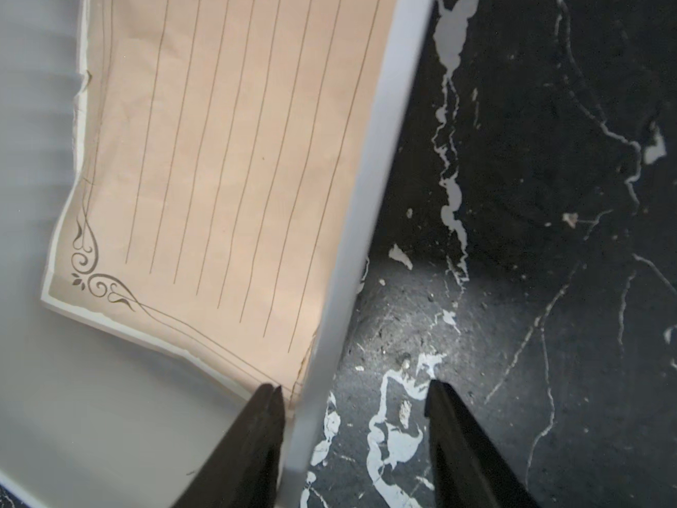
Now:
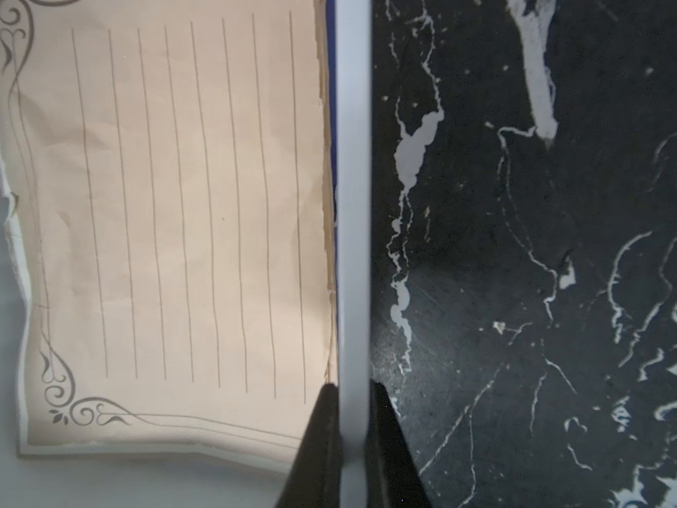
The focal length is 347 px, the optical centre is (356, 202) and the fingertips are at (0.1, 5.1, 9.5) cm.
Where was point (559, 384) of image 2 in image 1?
[653, 285]
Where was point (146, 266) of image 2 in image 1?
[184, 177]
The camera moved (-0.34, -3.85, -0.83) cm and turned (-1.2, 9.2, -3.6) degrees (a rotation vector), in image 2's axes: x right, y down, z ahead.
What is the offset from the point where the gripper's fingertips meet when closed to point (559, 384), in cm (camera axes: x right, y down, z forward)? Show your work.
Match in image 1: (653, 285)
Lens distortion: small
With the camera's turn undone = (653, 285) rotated by (1.2, -9.2, 3.6) degrees = (562, 283)
Parallax in y = 283 - 384 = -101 px
Pixels from centre = 283 - 202 = 81 px
Depth = (focal length × move down - pixels from centre × move ahead) / parallax = (347 × (-3.85) - 81 × (-0.83)) / (-101) = (-1335.95 - (-67.23)) / (-101) = -1268.72 / (-101) = 12.6 cm
Right of the camera ≈ 7.4 cm
Down from the camera ≈ 6.2 cm
Offset = (right, down, depth) - fingertips = (7.4, 6.2, 12.6) - (0.1, 5.1, 9.5) = (7.3, 1.1, 3.1) cm
Would closing now pinch that exact spot? no
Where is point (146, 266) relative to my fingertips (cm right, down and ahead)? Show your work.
Match in image 1: (184, 177)
Lens distortion: small
With the camera's turn undone = (184, 177) rotated by (1.2, -9.2, 3.6) degrees = (110, 153)
Parallax in y = 153 - 266 = -113 px
Pixels from centre = 153 - 202 = -49 px
Depth = (focal length × move down - pixels from centre × move ahead) / parallax = (347 × (-3.85) - (-49) × (-0.83)) / (-113) = (-1335.95 - 40.67) / (-113) = -1376.62 / (-113) = 12.2 cm
Right of the camera ≈ -7.4 cm
Down from the camera ≈ 2.1 cm
Offset = (right, down, depth) - fingertips = (-7.4, 2.1, 12.2) - (0.1, 5.1, 9.5) = (-7.5, -3.0, 2.7) cm
Would closing now pinch that exact spot? no
